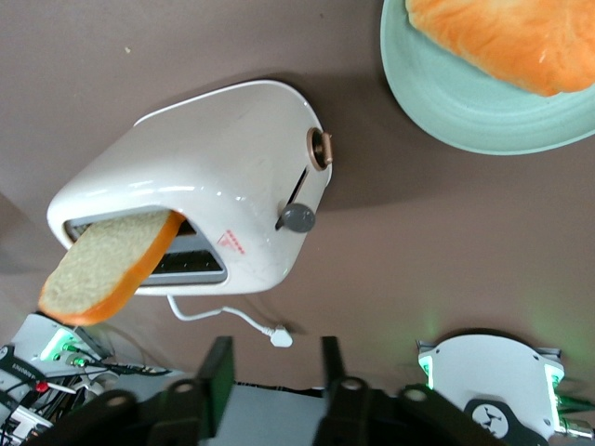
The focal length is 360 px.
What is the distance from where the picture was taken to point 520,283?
0.420m

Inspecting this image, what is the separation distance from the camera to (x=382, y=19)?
10.29 inches

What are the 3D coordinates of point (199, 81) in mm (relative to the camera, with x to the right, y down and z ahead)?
(-103, -144, 360)

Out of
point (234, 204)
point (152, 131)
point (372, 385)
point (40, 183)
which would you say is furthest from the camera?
point (372, 385)

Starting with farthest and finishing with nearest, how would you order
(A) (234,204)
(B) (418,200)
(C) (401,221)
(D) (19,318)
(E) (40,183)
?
1. (D) (19,318)
2. (E) (40,183)
3. (C) (401,221)
4. (B) (418,200)
5. (A) (234,204)

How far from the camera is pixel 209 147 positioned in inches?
9.76

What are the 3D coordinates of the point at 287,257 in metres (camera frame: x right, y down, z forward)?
(-0.010, 0.026, 0.270)

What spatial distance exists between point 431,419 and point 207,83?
354mm

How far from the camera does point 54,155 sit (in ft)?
1.641

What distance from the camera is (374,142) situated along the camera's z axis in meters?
0.353

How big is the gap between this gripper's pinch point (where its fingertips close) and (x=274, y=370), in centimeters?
67.4

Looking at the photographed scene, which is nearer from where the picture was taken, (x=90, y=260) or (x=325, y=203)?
(x=90, y=260)

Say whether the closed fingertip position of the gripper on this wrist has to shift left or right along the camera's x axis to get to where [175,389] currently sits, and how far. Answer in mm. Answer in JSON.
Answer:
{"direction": "left", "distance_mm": 27}

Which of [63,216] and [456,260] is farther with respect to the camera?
[456,260]

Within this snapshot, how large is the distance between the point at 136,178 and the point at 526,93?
0.303 metres

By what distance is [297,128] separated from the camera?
30.3cm

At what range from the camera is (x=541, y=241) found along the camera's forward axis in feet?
1.227

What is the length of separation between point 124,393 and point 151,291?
0.262 meters

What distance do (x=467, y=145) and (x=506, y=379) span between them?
322mm

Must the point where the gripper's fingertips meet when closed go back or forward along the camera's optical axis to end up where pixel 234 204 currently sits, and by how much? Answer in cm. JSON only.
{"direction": "forward", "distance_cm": 8.1}

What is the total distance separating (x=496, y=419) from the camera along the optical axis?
417 mm

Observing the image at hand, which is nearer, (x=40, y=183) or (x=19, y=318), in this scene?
(x=40, y=183)

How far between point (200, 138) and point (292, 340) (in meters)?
0.454

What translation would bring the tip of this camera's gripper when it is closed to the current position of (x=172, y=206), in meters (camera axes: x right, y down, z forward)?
(-0.079, -0.065, 0.092)

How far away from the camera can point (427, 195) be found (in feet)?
1.232

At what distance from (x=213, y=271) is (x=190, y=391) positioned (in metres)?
0.200

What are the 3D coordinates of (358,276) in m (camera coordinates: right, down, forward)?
(0.078, 0.072, 0.491)
